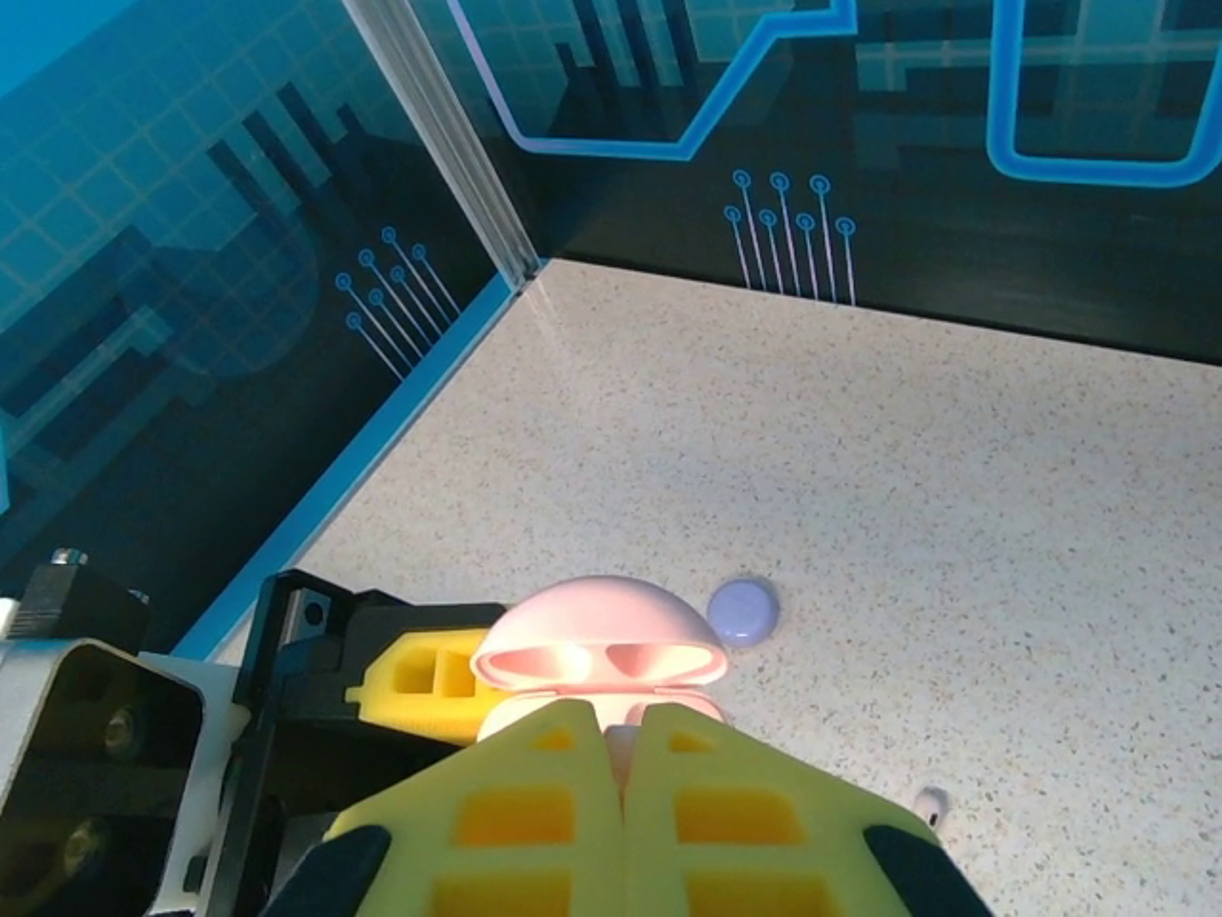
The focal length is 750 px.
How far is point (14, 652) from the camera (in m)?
0.119
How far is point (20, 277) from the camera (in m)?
0.564
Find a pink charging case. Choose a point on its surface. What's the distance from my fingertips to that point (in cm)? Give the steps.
Where the fingertips would meet: at (624, 744), depth ≈ 9.3 cm
Pink charging case: at (621, 644), depth ≈ 13.5 cm
Ahead = object depth − fingertip depth = 13.5 − 9.3 = 4.2 cm
Right of the fingertips ≈ 0.0 cm
Down from the fingertips ≈ -0.2 cm
Total distance = √(ahead² + right² + down²) = √(4.2² + 0.0² + (-0.2)²) = 4.2 cm
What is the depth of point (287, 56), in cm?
67.0
